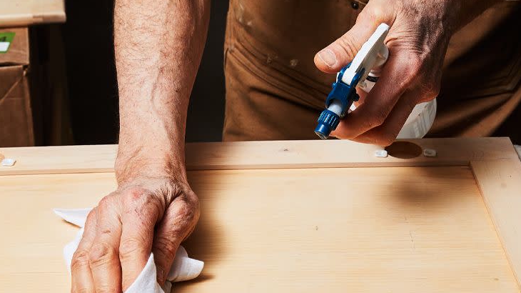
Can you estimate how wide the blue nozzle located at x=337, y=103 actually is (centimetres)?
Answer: I'd say 2.4 cm.
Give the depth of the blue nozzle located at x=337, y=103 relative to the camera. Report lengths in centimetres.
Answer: It's roughly 101.8 cm from the lens.
